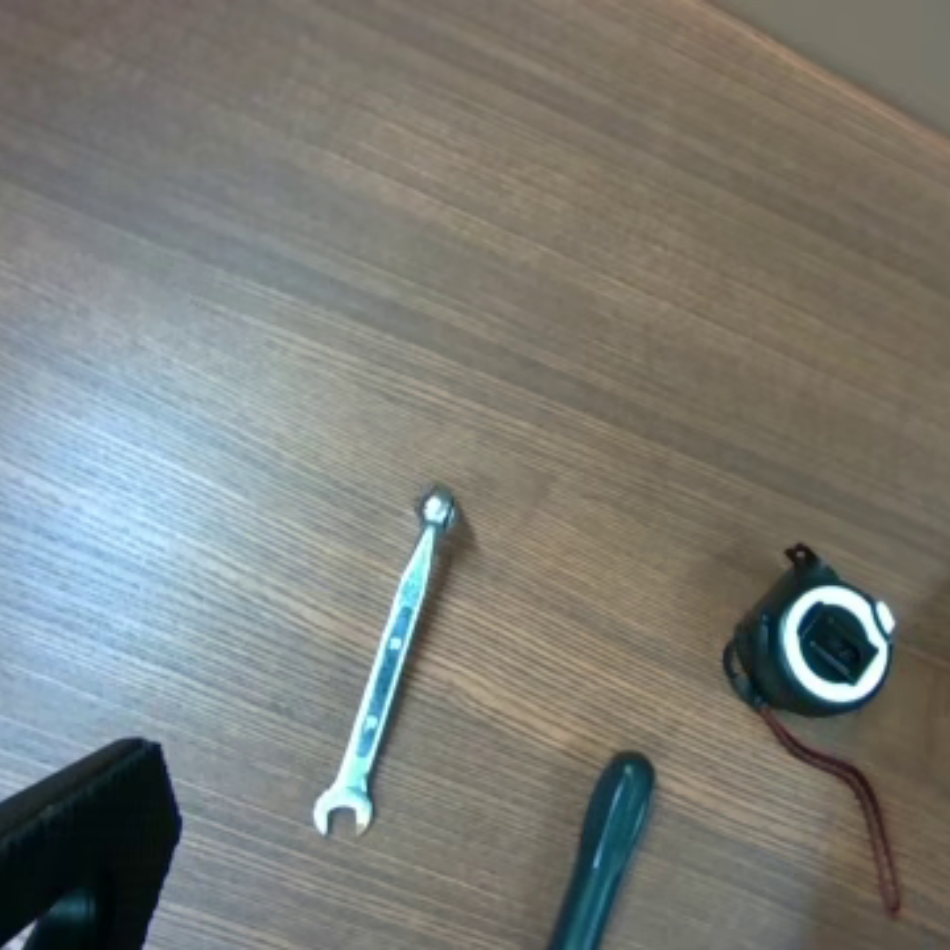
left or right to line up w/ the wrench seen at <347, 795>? Left
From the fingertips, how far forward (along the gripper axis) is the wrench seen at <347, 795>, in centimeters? Approximately 15.2 cm
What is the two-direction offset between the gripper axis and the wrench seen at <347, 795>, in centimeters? 8.4 cm left, 16.3 cm down
